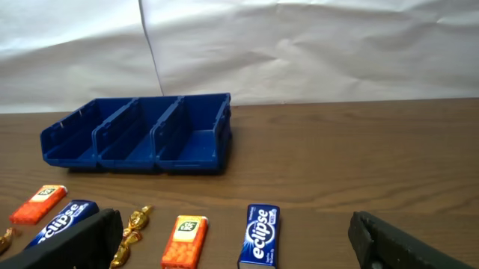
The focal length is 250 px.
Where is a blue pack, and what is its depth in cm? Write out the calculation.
Pixel: (260, 243)
Edge pixels: (244, 236), (277, 237)
Apparent size = √((277 − 244)² + (237 − 236)²) = 33 px
Real size ≈ 3.4 cm
Distance = focal length × real size ÷ apparent size = 250 × 3.4 ÷ 33 = 25.8 cm
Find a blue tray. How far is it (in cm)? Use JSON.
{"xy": [99, 131], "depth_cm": 39.2}
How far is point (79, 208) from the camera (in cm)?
31.9
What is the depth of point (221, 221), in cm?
31.2
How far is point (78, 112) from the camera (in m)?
0.47
